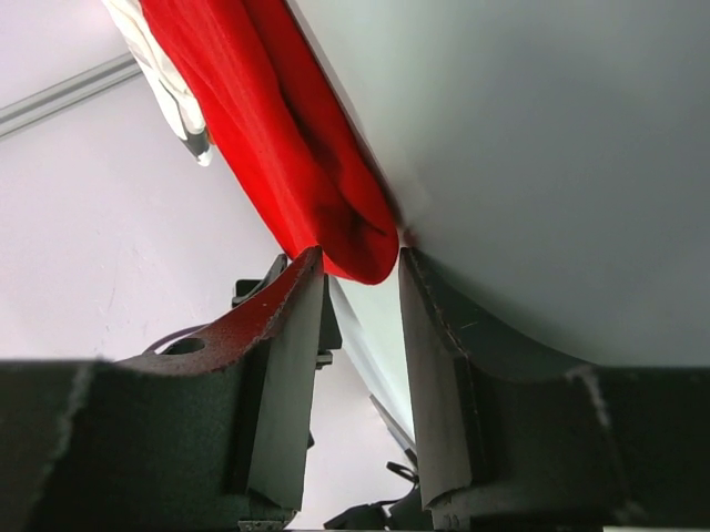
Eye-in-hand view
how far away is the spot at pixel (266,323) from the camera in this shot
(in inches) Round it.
Depth: 4 inches.

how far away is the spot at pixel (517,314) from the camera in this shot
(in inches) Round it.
Depth: 4 inches.

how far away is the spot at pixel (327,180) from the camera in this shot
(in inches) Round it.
Depth: 6 inches.

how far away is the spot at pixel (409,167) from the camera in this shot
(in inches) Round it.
Depth: 5 inches.

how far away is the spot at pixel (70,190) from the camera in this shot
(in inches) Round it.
Depth: 29 inches.

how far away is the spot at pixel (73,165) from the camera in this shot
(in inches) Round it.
Depth: 29 inches.

